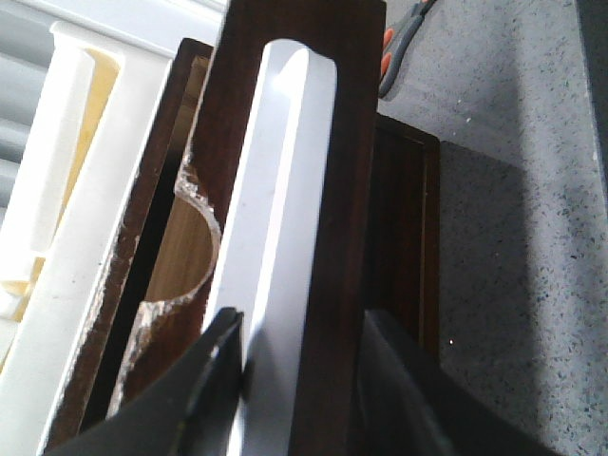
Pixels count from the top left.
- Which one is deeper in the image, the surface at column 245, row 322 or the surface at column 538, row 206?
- the surface at column 538, row 206
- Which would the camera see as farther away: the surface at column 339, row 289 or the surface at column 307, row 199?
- the surface at column 339, row 289
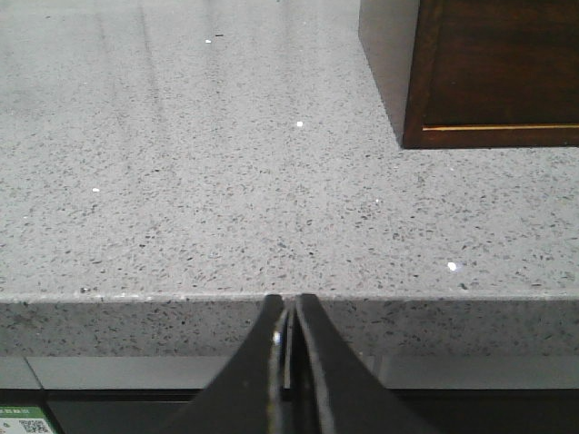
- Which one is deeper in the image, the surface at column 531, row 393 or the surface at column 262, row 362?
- the surface at column 531, row 393
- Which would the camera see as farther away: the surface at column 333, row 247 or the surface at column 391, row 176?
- the surface at column 391, row 176
